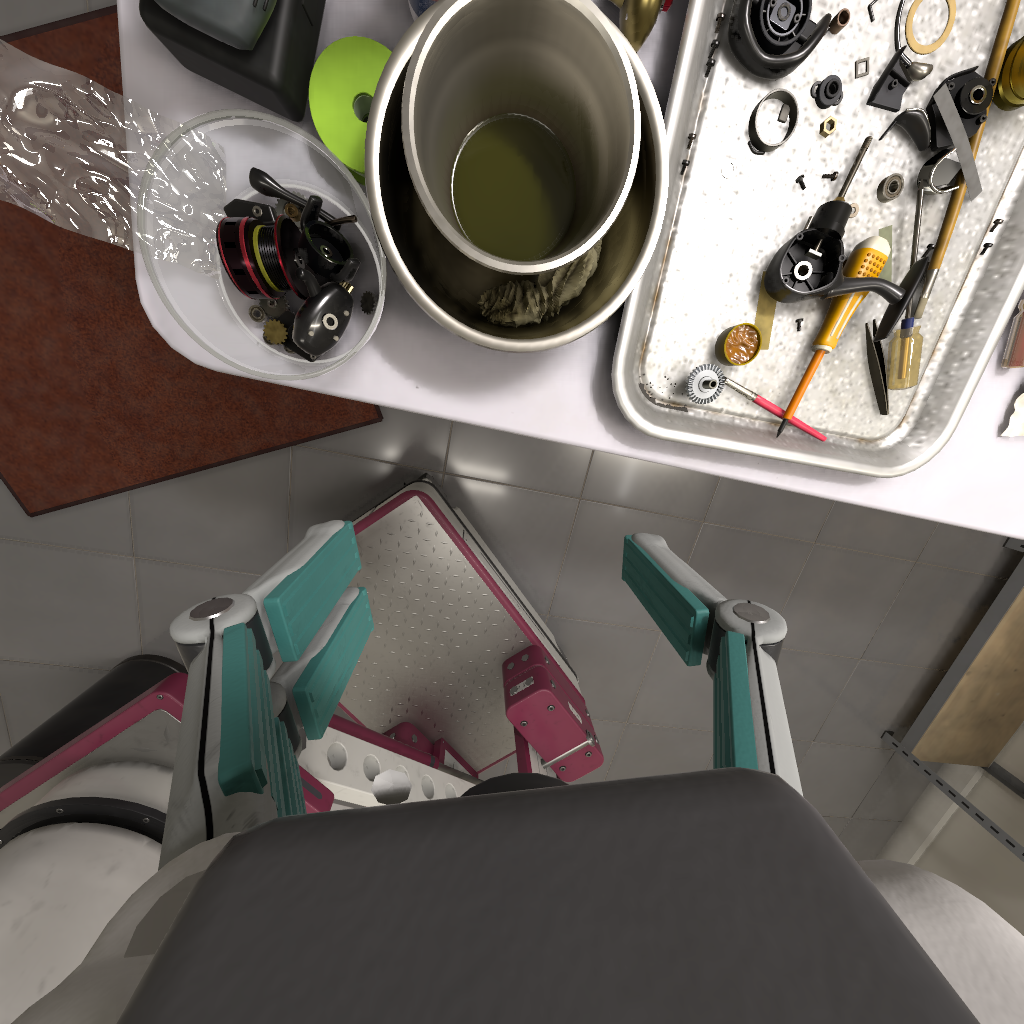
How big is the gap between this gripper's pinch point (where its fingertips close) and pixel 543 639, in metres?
0.964

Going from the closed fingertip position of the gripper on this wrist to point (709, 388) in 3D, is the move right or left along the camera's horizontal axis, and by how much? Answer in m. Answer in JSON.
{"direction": "right", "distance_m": 0.154}

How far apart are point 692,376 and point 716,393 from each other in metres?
0.024

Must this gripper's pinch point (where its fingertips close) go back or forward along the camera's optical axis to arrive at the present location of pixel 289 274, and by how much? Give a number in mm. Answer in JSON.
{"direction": "forward", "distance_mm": 98}

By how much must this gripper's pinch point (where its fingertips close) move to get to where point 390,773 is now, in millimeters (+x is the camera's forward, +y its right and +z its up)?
(-108, -2, 8)

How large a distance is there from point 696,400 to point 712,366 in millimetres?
26

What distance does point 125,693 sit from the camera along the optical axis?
3.372 ft

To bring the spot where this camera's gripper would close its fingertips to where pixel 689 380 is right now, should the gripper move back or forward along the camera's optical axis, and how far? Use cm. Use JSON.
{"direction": "forward", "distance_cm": 15.9}

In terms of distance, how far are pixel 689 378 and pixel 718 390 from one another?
0.086ft

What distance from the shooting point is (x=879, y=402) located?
1.061ft

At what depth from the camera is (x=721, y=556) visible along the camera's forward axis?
4.006ft

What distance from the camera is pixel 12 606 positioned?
3.528 ft

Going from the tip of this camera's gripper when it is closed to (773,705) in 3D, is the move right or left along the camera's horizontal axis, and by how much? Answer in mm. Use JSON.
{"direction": "right", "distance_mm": 55}

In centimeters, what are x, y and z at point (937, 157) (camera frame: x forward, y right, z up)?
(26.3, 29.6, 24.7)

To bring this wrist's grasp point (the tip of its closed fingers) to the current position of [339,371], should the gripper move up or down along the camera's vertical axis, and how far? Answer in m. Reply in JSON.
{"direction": "up", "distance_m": 0.130}

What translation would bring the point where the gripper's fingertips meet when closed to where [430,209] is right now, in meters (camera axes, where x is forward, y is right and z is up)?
(0.068, -0.038, 0.182)

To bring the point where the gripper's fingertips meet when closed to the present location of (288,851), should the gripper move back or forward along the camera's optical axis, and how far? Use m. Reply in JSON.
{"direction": "back", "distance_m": 0.113}

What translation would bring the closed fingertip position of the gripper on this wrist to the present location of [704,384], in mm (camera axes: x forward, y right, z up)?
(158, 152, 121)

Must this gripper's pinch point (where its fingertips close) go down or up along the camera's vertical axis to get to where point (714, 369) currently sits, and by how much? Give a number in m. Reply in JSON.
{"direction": "up", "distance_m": 0.132}

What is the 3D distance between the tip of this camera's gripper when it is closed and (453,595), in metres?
0.815
